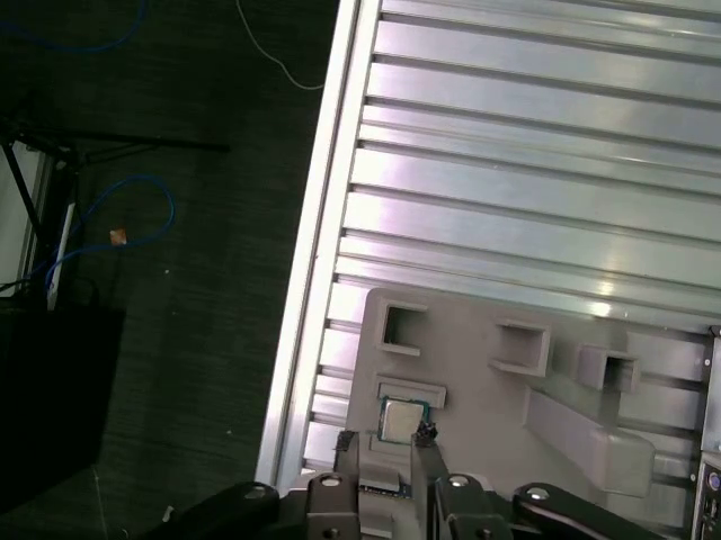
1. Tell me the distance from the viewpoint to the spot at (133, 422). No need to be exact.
Close to 4 ft.
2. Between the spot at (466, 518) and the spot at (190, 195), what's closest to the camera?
Looks like the spot at (466, 518).
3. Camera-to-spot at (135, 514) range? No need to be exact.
I'd say 4 ft.
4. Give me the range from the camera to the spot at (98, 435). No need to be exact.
About 4 ft from the camera.
